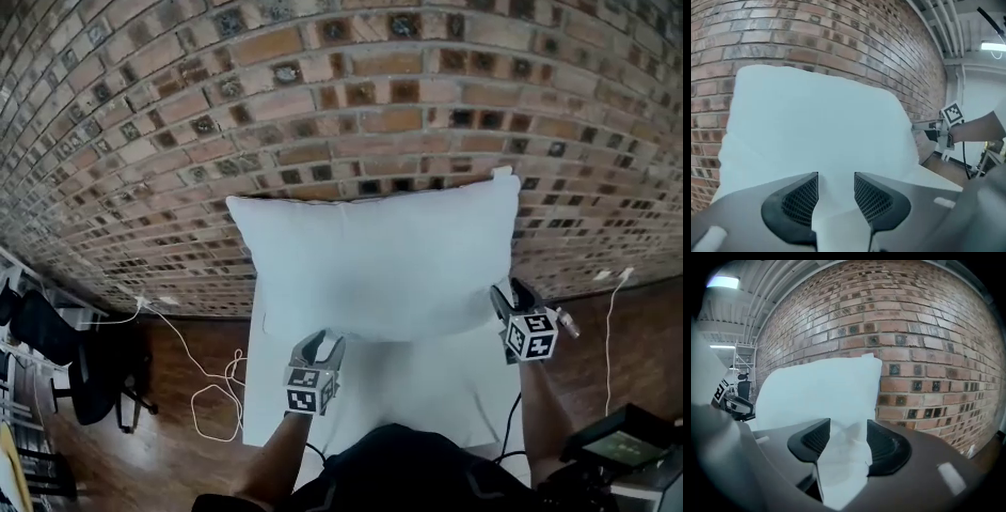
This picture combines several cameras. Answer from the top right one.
(1) If I'm looking through this camera, how far away is pixel (x=792, y=187), in meters? Answer in JSON.
Solution: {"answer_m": 0.065}
(2) please estimate depth for pixel (x=779, y=64)
Use meters. Answer in JSON.
Solution: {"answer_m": 0.243}
(3) How far would I have to move to get from pixel (x=846, y=56) to pixel (x=848, y=41) in a straight line, in meters? Answer in JSON.
Solution: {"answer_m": 0.081}
(4) If you measured straight from pixel (x=779, y=64) to pixel (x=786, y=190) with a ruler, what would you get, in meters? Answer in JSON.
Solution: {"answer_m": 0.371}
(5) Need depth of pixel (x=846, y=56) from the camera. Use meters. Answer in JSON.
Solution: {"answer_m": 0.370}
(6) Is pixel (x=882, y=65) or pixel (x=786, y=190) the nearer one? Answer in JSON.
Solution: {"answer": "pixel (x=786, y=190)"}
(7) what depth is pixel (x=910, y=74) at
Use meters. Answer in JSON.
Solution: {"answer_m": 0.687}
(8) Depth to pixel (x=848, y=41), please. Use meters. Answer in JSON.
Solution: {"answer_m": 0.354}
